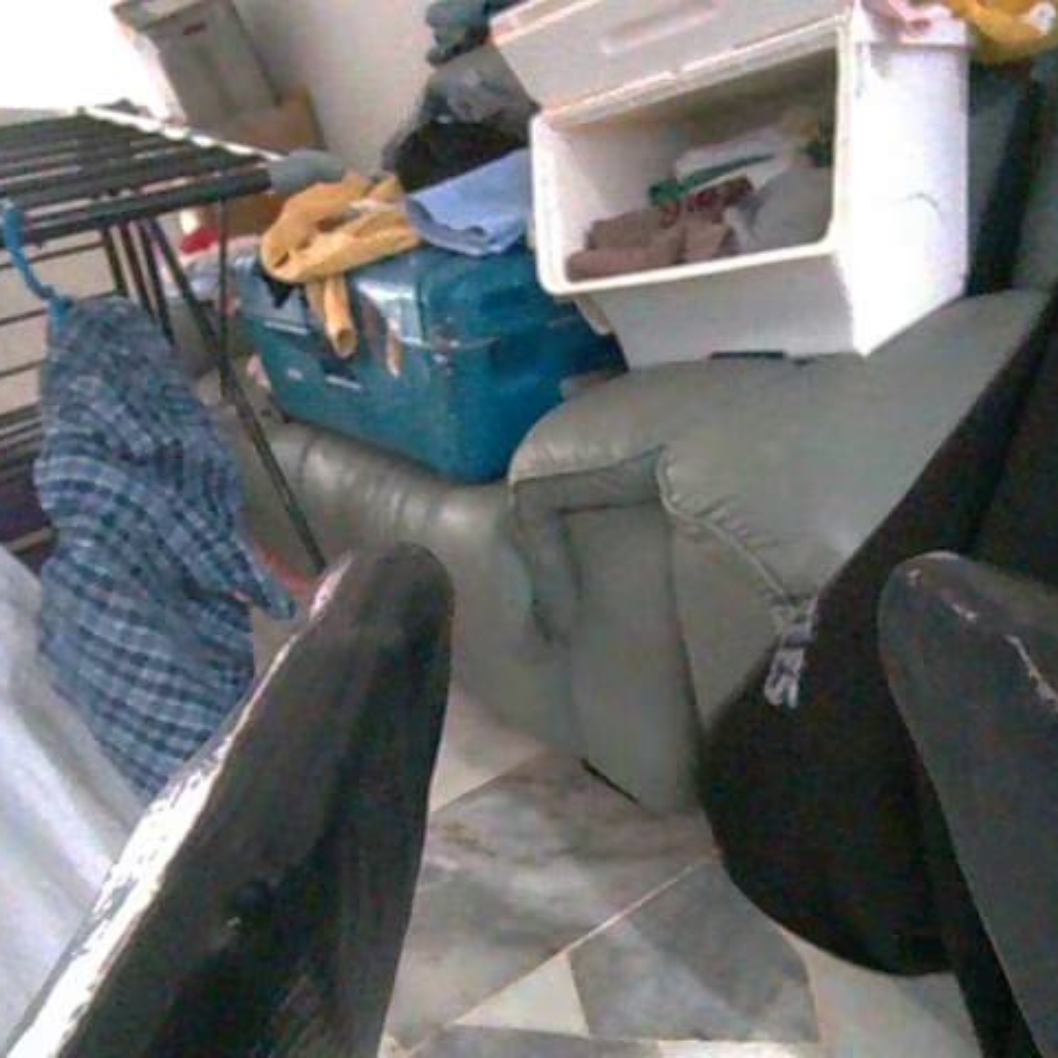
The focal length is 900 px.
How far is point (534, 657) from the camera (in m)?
1.00
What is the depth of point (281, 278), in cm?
108.7
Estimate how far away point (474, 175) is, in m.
1.04
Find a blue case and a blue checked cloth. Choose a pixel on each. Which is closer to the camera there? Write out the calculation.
Blue case: pixel (490, 351), depth: about 93.7 cm
Blue checked cloth: pixel (153, 578), depth: about 63.0 cm
Compare the depths: 63.0 < 93.7
Closer: blue checked cloth
